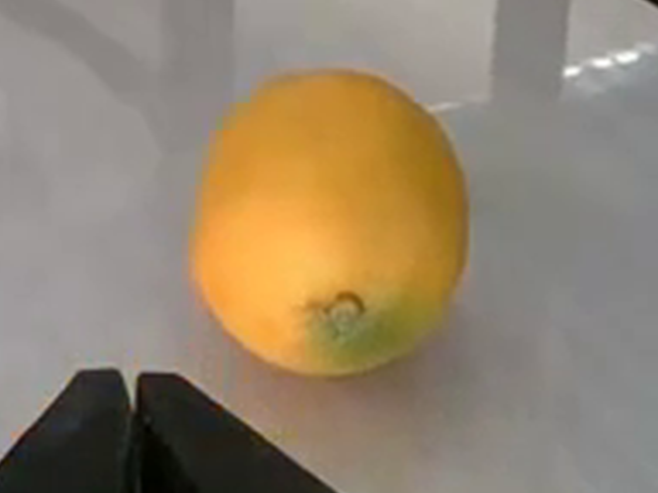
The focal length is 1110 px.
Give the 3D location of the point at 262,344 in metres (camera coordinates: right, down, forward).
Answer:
(-0.014, 0.020, 0.228)

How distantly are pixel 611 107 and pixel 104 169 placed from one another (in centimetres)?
14.2

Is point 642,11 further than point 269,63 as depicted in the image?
Yes

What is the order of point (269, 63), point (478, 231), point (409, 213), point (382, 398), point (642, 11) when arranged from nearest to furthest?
1. point (409, 213)
2. point (382, 398)
3. point (478, 231)
4. point (269, 63)
5. point (642, 11)

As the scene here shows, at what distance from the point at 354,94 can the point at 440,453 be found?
0.073m

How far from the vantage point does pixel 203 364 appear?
9.60 inches

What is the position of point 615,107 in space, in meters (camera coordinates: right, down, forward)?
(0.076, -0.039, 0.336)

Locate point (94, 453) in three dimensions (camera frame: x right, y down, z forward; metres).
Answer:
(-0.018, 0.016, 0.083)

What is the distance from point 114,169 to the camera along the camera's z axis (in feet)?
0.968

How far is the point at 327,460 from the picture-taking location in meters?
0.228

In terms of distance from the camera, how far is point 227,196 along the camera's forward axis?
227 mm

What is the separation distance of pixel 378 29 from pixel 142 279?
136 millimetres

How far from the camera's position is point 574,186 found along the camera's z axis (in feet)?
1.004

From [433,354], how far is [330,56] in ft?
0.410

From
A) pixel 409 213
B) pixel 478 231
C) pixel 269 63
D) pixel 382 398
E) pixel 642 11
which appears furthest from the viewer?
pixel 642 11

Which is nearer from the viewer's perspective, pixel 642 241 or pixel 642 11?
pixel 642 241

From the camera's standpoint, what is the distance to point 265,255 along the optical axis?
0.722ft

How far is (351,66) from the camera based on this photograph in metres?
0.344

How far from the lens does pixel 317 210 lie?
0.215 metres

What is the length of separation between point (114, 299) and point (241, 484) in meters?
0.181

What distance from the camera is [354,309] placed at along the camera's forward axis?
0.217 meters

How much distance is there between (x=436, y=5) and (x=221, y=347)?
0.171 m

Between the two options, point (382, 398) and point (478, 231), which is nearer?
point (382, 398)
